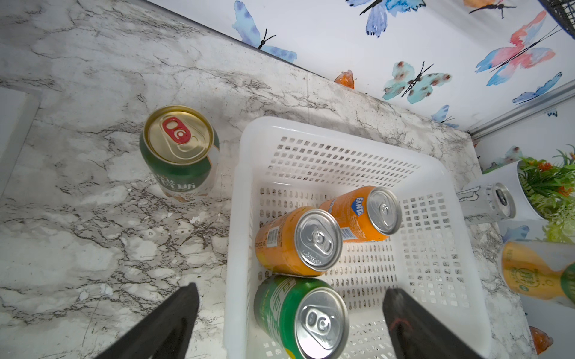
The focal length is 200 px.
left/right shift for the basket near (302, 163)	Right 1.8 cm.
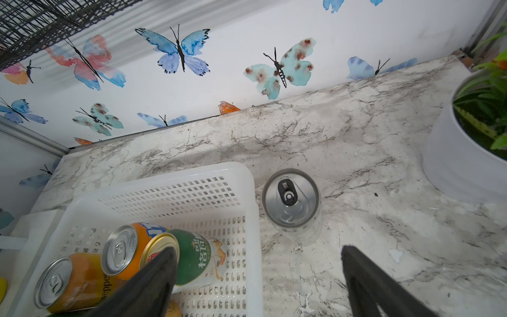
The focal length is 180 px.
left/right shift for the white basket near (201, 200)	Left 9.5 cm.
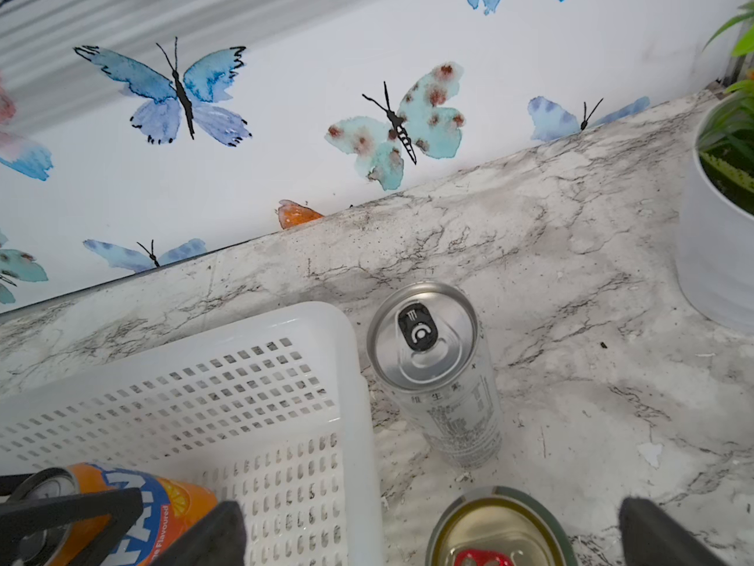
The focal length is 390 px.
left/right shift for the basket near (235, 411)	Left 14.8 cm.
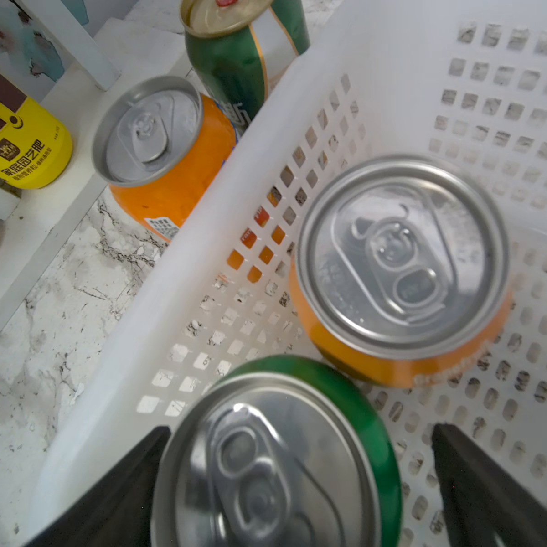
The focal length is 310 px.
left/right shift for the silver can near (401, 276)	Right 2.6 cm.
